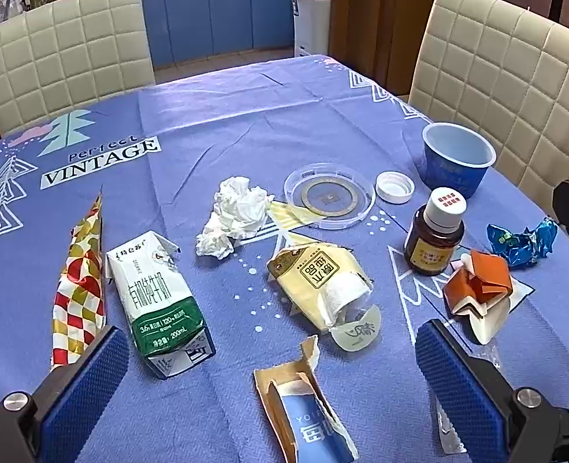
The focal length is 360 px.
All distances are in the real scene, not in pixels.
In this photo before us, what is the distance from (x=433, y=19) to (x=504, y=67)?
0.182 metres

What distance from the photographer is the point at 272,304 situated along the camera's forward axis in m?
0.268

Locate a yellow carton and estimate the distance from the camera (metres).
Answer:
[319,288], 0.246 metres

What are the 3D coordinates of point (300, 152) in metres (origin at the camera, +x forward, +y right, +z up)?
(0.410, 0.019, 0.092)

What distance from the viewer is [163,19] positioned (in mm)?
2430

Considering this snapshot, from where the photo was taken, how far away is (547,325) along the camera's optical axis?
24.2 centimetres

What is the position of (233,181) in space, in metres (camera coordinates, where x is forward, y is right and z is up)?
(0.332, -0.048, 0.047)

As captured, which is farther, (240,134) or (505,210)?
(240,134)

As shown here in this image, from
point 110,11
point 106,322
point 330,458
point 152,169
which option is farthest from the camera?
point 110,11

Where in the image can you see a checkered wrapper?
(79, 288)

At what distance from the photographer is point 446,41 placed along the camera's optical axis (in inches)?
22.73

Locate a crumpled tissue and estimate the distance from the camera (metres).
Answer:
(235, 213), 0.311 metres

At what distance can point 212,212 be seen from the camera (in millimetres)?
339

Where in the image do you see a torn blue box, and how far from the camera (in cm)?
(307, 421), 20.3 cm

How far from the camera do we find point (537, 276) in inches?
11.01

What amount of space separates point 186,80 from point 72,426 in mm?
610

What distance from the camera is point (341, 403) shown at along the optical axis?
21.1 cm

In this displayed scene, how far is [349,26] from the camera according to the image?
182.7cm

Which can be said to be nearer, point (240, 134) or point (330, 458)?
point (330, 458)

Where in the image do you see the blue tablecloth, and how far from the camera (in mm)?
[215, 109], 490 mm

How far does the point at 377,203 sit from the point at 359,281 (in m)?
0.135

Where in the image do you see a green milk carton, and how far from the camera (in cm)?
[157, 300], 22.3 cm

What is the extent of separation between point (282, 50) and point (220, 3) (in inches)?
28.89
